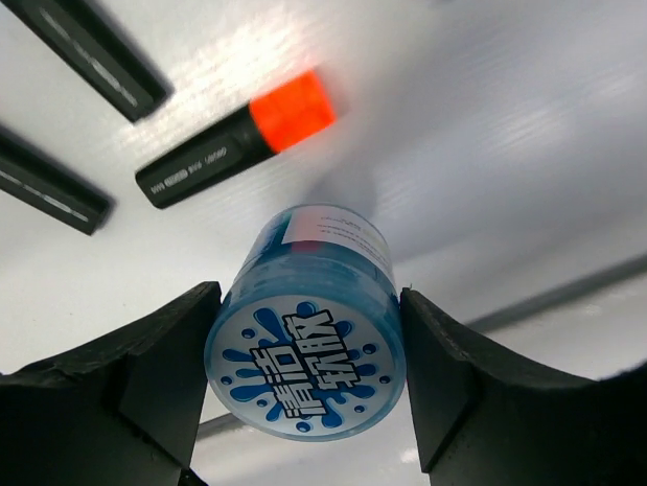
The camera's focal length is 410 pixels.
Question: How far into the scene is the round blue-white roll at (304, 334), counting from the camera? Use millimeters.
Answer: I'd say 119 mm.

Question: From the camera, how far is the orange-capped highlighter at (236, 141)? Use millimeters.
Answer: Roughly 192 mm from the viewpoint.

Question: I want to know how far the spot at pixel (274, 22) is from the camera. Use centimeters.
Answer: Approximately 18.3 cm.

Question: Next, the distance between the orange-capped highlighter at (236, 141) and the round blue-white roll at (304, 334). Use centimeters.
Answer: Roughly 11.0 cm.

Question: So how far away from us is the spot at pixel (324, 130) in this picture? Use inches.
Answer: Close to 8.0 in.

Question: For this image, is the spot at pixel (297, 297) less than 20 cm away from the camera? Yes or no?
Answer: Yes.

